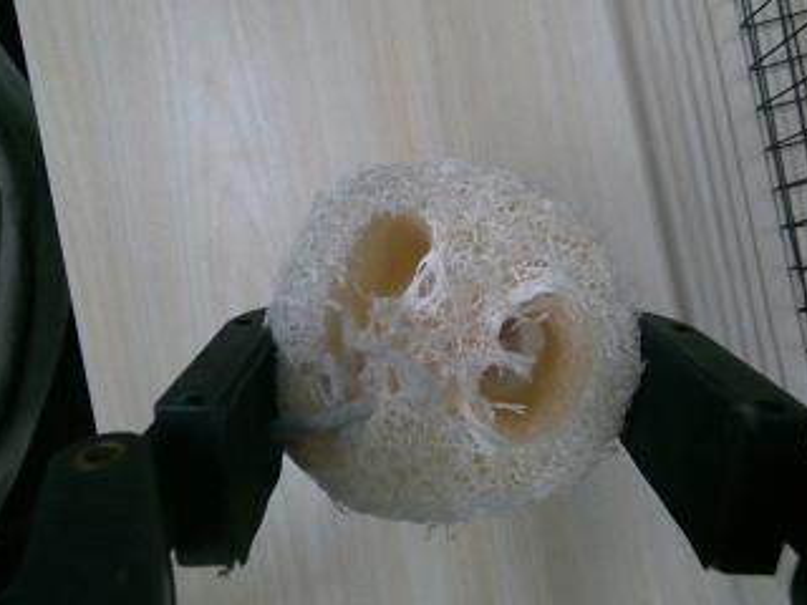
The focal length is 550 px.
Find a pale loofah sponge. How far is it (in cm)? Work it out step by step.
Location: (455, 321)
Endpoints: (281, 356), (636, 323)
Apparent size = sqrt((636 - 281)^2 + (356 - 323)^2) = 357 px
Actual size: about 5.0 cm
Distance from the camera = focal length * actual size / apparent size = 550 * 5.0 / 357 = 7.7 cm
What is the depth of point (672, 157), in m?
0.180
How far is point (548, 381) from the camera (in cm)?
7.5
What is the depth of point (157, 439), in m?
0.067
